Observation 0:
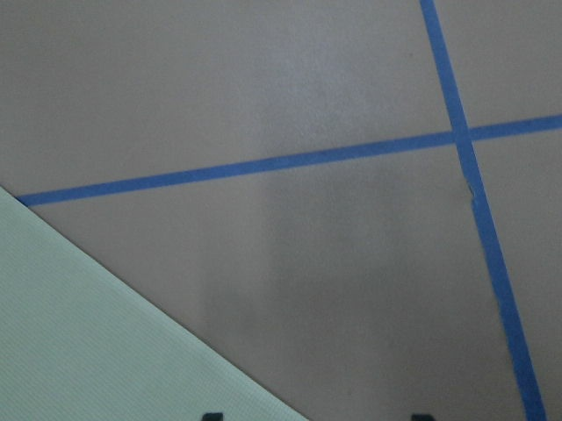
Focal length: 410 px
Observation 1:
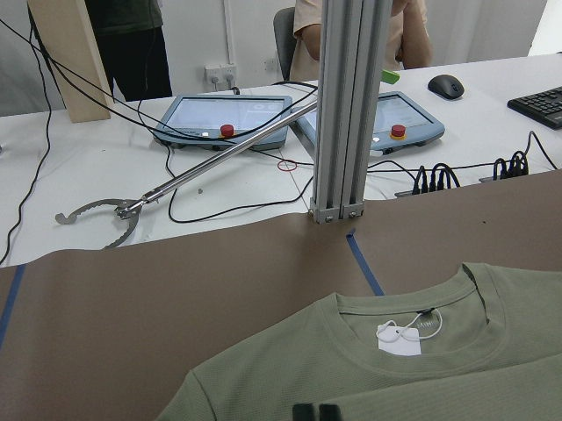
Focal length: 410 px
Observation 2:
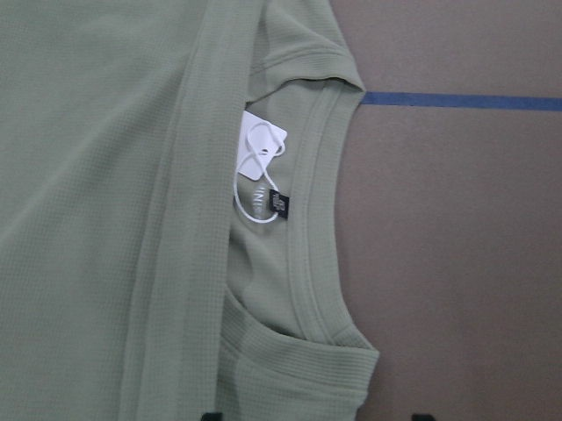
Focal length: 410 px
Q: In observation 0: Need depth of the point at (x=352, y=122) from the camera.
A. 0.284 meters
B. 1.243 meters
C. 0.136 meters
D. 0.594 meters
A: A.
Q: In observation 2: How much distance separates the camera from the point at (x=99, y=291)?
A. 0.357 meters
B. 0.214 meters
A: B.
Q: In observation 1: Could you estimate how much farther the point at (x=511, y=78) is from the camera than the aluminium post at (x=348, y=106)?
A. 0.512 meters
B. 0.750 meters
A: B.
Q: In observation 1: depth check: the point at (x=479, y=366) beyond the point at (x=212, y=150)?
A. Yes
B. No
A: B.
